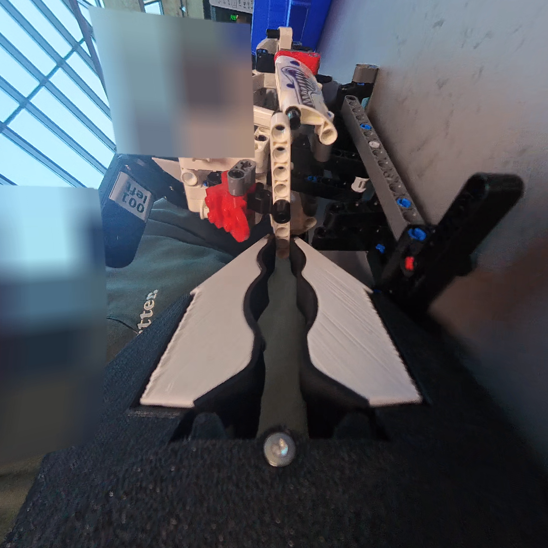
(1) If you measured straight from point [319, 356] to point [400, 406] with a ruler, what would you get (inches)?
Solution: Around 0.8 inches.
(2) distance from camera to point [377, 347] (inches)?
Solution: The camera is 3.0 inches from point [377, 347].
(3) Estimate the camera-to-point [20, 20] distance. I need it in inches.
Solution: Roughly 176.3 inches.
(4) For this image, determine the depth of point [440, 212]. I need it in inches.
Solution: The camera is 3.9 inches from point [440, 212].
